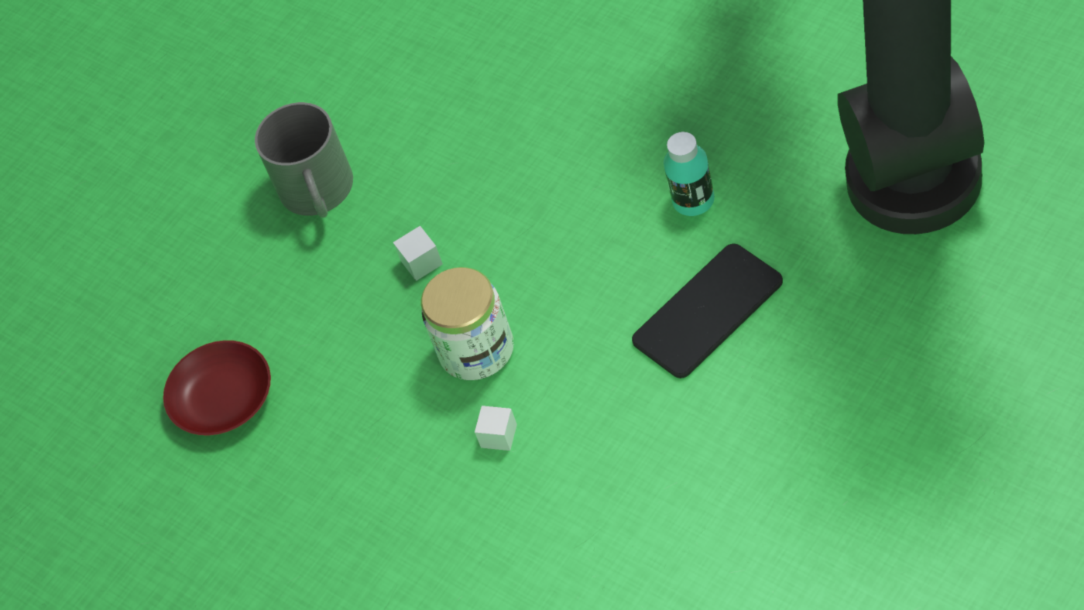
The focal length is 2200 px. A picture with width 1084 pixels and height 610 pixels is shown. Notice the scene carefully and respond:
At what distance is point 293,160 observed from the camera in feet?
8.107

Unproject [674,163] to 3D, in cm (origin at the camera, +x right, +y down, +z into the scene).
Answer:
(13.7, -14.6, 228.1)

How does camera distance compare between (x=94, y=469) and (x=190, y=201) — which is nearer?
(x=94, y=469)

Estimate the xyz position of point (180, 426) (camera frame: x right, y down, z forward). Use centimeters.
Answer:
(-37.4, 12.5, 228.1)

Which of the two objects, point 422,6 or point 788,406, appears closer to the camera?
point 788,406

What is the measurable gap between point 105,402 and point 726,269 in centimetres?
67.2

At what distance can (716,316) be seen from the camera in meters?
2.251

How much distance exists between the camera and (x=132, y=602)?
219.7 centimetres

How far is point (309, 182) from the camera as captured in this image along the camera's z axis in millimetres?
2356

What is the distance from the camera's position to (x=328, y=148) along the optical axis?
2.372m

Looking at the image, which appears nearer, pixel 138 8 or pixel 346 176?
pixel 346 176

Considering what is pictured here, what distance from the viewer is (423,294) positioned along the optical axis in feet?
7.280

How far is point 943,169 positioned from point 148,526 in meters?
0.888

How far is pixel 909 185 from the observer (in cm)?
224.8

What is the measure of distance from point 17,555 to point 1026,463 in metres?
1.015

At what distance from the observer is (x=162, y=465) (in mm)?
2283

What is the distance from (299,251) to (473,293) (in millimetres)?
284
